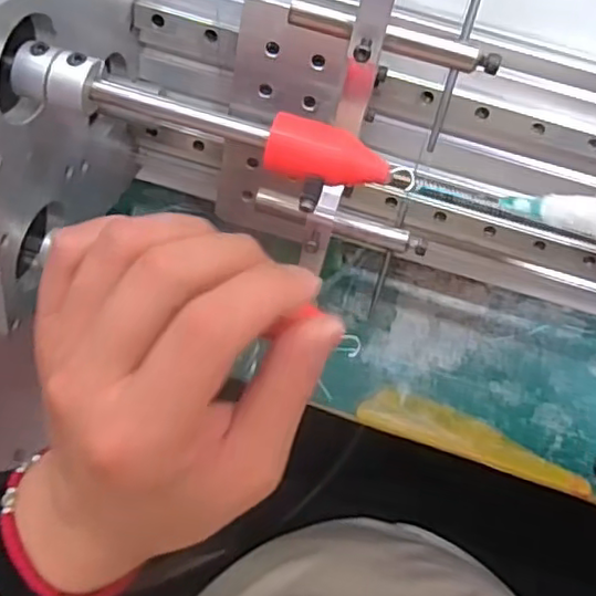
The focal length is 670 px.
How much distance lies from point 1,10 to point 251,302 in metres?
0.114

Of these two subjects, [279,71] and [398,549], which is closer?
[279,71]

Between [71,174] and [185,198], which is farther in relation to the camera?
[185,198]

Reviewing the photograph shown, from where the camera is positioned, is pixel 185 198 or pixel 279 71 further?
pixel 185 198

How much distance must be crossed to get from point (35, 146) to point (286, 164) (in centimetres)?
9.7

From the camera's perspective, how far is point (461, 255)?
1.144 ft

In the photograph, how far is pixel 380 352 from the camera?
397mm

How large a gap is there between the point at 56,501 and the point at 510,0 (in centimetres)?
27.3

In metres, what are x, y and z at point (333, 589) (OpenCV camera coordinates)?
(0.023, 0.174, 0.449)

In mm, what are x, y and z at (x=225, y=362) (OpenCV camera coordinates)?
(-22, 17, 209)

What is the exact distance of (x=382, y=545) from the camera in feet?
1.618

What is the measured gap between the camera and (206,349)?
0.203m

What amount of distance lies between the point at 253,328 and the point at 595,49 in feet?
0.652

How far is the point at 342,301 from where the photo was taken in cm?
39.8

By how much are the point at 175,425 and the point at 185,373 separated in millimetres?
17

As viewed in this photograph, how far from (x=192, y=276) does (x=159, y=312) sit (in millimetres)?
14

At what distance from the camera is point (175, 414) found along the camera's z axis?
20.8cm

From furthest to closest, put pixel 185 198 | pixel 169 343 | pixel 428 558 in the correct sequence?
pixel 428 558 > pixel 185 198 > pixel 169 343

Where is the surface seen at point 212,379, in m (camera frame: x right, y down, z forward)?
(-0.025, 0.023, 0.210)

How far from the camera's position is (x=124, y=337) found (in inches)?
8.33

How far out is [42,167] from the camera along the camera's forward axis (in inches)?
9.87

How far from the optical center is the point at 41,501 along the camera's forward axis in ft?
0.919

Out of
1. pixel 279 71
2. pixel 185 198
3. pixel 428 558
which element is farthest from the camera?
pixel 428 558
